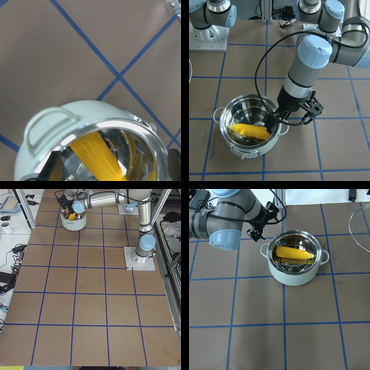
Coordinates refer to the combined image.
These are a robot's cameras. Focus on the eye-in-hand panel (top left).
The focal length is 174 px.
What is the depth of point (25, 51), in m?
0.301
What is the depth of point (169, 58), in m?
0.426
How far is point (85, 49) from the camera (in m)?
0.341
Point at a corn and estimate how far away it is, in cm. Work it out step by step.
Position in the image: (96, 159)
Edge pixels: (88, 169), (111, 152)
Size in the image = √((111 - 88)² + (169 - 152)²) = 29 px
Real size ≈ 4.6 cm
Depth = focal length × real size / size in the image = 174 × 4.6 / 29 = 27.6 cm
